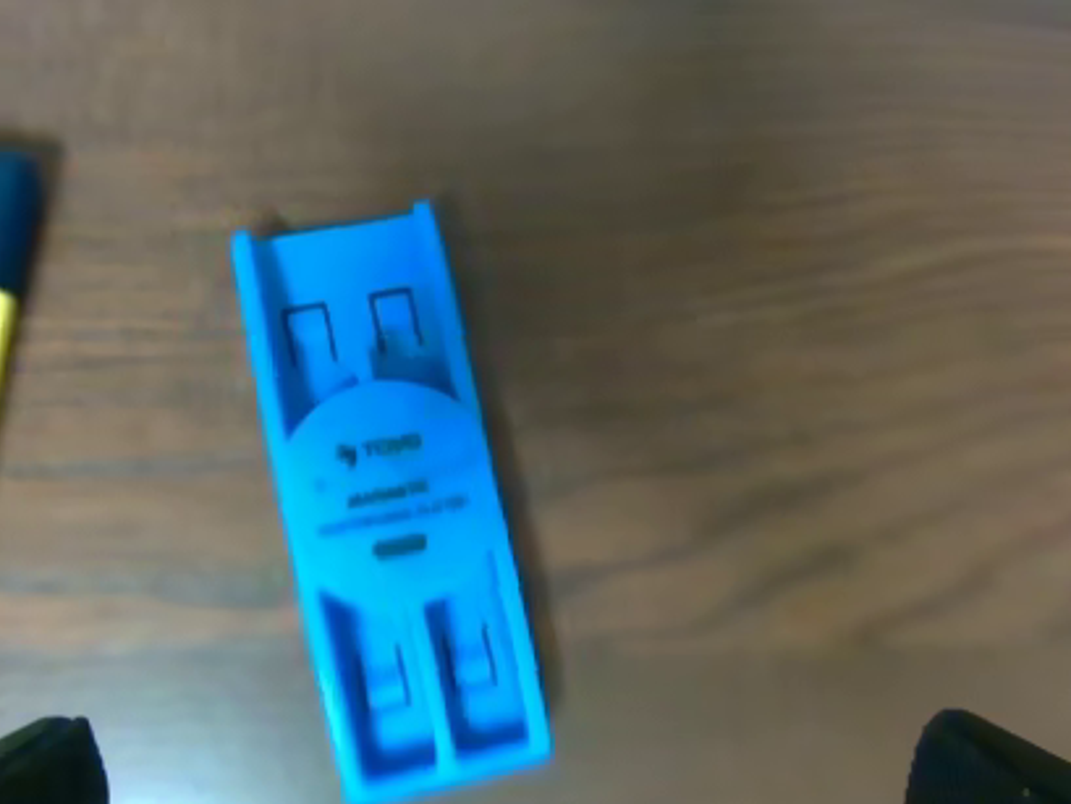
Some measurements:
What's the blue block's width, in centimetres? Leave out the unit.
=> 4.9
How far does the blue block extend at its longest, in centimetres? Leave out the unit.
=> 14.1
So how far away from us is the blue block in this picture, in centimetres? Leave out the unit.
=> 19.9
